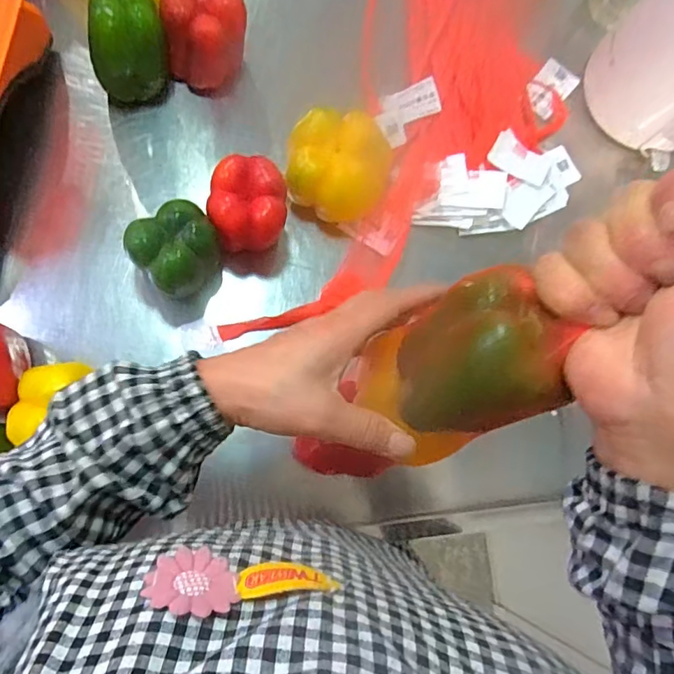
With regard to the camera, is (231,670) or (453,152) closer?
(231,670)

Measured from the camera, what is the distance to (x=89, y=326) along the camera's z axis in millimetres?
500

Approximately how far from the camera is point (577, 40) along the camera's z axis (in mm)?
734

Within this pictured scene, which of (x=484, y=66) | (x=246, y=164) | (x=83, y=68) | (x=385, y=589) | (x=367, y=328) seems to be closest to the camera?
(x=385, y=589)

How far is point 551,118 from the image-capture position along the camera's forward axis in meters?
0.64

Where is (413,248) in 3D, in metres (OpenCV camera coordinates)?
(0.073, -0.091, 0.590)

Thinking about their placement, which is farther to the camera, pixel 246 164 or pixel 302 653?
pixel 246 164

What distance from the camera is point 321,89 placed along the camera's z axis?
23.33 inches

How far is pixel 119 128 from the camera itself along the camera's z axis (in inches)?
21.37

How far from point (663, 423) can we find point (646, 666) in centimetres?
12.9

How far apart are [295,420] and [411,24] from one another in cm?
51.3

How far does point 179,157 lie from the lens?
0.56 m

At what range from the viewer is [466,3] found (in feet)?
2.03

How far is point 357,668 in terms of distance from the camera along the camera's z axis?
173 millimetres

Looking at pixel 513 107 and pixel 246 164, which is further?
pixel 513 107

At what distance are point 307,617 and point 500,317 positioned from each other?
169 mm

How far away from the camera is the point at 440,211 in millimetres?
575

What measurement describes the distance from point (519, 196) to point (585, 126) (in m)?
0.14

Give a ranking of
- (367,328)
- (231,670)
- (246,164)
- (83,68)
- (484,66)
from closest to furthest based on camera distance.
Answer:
(231,670) < (367,328) < (246,164) < (83,68) < (484,66)

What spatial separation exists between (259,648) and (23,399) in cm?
34.8

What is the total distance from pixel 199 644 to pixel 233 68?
1.788 ft

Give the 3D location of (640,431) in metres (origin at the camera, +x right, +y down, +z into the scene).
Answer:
(0.123, 0.041, 0.245)

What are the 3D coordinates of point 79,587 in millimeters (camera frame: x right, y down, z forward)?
(-109, 106, 200)
